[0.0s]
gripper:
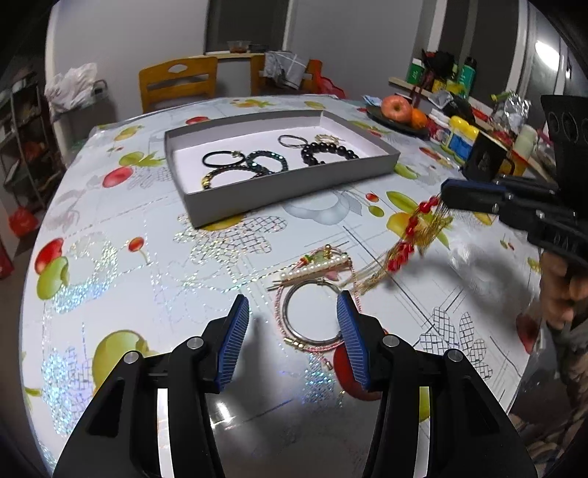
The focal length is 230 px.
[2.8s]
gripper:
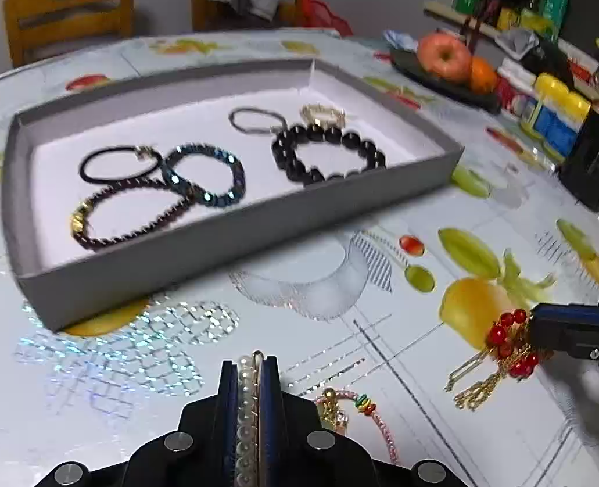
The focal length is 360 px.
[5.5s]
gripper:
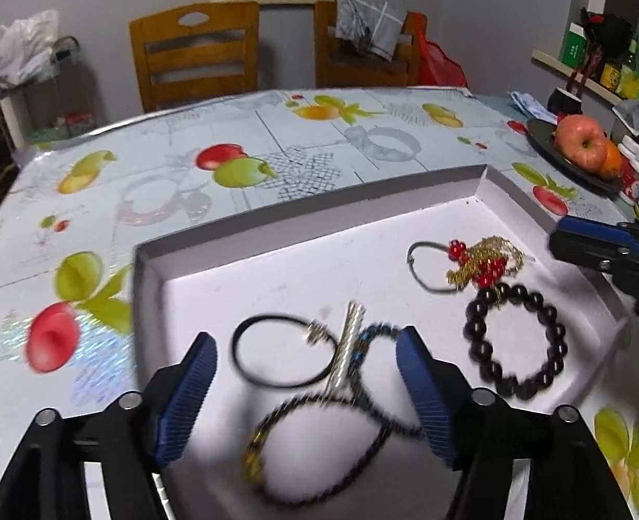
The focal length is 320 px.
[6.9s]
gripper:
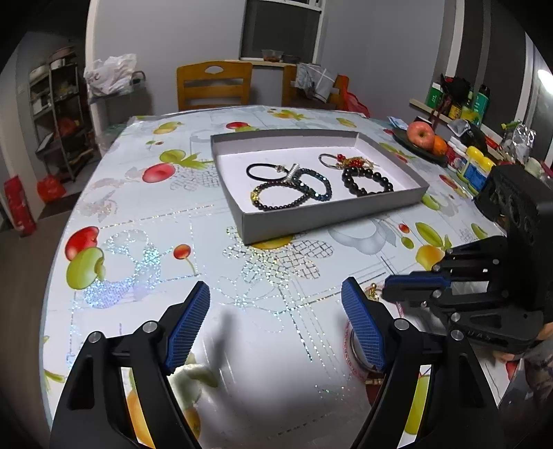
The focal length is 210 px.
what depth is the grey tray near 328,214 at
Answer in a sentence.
The camera sees the grey tray near 328,214 at a depth of 207mm.
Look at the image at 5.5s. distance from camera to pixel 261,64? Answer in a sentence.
From where the picture was taken, pixel 261,64 is about 1014mm away.
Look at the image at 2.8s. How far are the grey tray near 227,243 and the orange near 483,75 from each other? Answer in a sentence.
The segment joining the grey tray near 227,243 and the orange near 483,75 has a length of 542mm.
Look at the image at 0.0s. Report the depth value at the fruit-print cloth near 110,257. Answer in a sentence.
Relative to the camera, the fruit-print cloth near 110,257 sits at a depth of 154mm.
